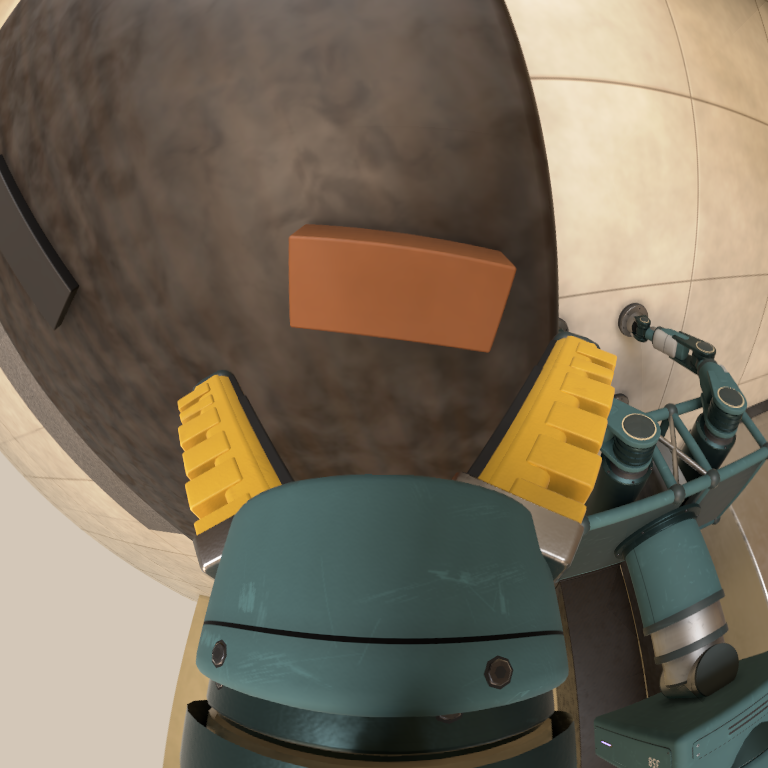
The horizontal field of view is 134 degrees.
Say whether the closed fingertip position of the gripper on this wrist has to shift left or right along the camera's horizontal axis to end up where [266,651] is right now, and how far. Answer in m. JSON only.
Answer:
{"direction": "left", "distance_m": 0.016}

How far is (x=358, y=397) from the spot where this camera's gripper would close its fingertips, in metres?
0.165

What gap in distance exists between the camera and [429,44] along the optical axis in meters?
0.114

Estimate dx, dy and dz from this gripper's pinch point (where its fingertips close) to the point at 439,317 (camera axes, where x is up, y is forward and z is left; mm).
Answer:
(39, 73, -31)

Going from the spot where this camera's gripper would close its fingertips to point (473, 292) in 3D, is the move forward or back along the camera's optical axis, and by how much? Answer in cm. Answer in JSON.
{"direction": "forward", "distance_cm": 6.2}

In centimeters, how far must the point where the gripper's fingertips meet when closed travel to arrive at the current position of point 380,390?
15.7

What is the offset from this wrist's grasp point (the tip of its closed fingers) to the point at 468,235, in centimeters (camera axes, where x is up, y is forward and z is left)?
(9.5, 7.3, -5.2)

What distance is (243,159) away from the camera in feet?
0.530

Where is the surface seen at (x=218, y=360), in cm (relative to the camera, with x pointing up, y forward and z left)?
(2.1, 26.3, 14.5)

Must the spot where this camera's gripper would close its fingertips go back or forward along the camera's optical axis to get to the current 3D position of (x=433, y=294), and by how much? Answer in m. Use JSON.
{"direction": "forward", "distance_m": 0.064}

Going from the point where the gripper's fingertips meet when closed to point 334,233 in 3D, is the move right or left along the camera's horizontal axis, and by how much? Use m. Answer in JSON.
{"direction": "left", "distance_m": 0.031}

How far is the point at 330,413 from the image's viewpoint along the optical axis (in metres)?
0.295

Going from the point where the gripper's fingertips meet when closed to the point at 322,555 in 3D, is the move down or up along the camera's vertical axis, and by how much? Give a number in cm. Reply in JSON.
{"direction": "down", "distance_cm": 2.2}

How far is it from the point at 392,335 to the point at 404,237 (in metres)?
0.061

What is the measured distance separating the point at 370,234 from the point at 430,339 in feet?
0.242

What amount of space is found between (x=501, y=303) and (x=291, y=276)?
0.124m

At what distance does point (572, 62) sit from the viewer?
1.126ft

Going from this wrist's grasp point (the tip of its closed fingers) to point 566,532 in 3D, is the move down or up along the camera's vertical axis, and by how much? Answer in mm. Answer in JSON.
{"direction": "down", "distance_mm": 26}

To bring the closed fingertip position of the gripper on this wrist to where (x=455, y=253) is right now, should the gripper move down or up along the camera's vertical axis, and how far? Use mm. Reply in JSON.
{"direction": "up", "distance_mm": 72}

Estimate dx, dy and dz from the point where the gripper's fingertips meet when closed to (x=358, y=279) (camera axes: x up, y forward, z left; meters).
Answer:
(0.059, 0.061, 0.017)
